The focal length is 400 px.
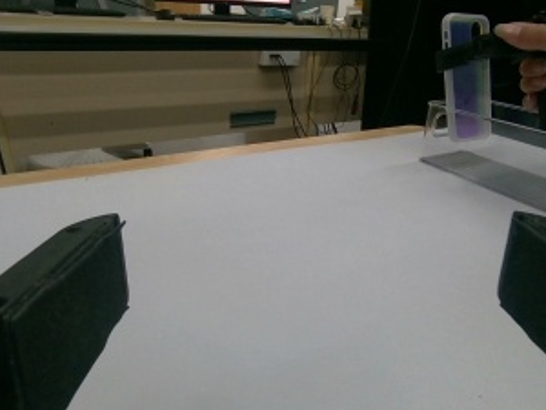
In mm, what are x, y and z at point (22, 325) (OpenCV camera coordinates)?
(-37, 18, 58)

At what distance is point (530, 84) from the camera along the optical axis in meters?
0.402

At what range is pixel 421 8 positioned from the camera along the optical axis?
1.294 metres

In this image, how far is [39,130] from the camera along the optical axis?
4.212ft

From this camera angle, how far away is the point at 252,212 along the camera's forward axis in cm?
34.8

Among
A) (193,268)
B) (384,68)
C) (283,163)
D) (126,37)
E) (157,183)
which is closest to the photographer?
(193,268)

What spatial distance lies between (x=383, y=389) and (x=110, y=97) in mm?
1391

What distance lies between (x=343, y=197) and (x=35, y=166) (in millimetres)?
1293

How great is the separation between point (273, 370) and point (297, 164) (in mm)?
302

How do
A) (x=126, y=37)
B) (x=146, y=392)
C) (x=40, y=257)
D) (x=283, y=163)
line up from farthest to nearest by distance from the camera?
(x=126, y=37)
(x=283, y=163)
(x=146, y=392)
(x=40, y=257)

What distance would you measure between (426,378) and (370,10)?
150.3 cm

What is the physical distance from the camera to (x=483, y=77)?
444mm

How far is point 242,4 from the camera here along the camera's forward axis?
174.2 centimetres

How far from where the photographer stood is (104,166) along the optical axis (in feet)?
1.583

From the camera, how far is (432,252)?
302 mm

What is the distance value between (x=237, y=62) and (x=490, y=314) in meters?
1.446

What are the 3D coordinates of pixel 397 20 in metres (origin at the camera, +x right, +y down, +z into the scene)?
(0.432, -0.638, 1.362)

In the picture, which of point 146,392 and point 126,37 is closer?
point 146,392

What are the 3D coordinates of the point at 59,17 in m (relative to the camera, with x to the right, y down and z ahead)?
(-0.651, -0.571, 1.179)

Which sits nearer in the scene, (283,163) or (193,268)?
(193,268)

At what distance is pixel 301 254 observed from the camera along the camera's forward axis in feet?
0.952

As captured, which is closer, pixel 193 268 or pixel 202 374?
pixel 202 374

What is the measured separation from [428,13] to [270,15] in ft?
2.545
